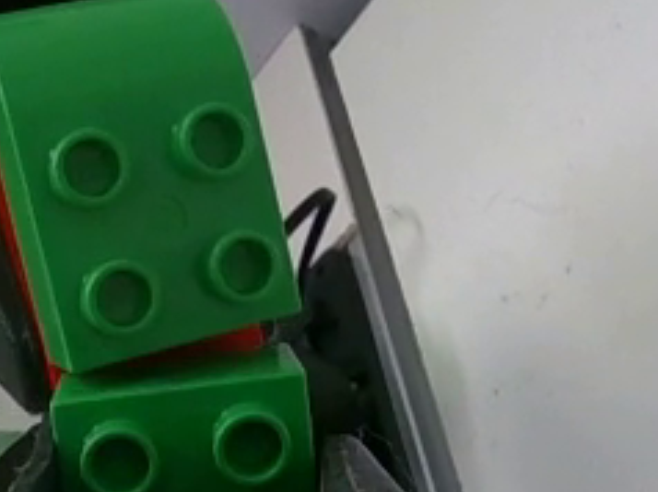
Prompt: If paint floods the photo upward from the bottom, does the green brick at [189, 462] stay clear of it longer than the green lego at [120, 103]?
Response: no

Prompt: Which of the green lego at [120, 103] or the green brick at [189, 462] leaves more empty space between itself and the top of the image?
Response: the green brick

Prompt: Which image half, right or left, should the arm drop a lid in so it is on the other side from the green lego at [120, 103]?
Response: right

